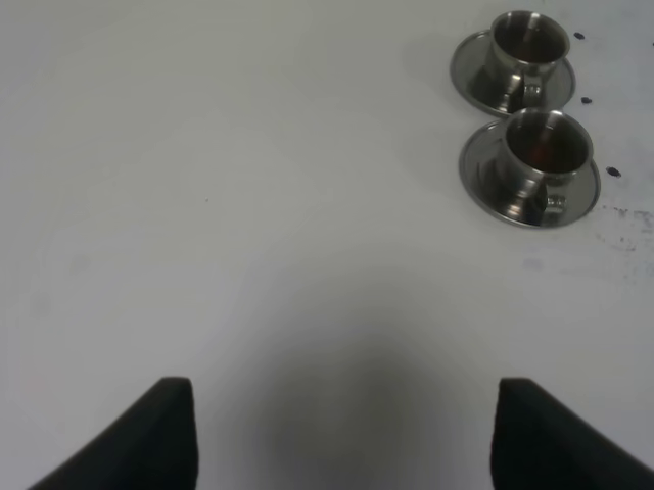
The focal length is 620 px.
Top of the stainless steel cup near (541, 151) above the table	56 millimetres
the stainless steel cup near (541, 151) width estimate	58 millimetres
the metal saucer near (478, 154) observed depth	493 millimetres
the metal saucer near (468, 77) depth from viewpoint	536 millimetres
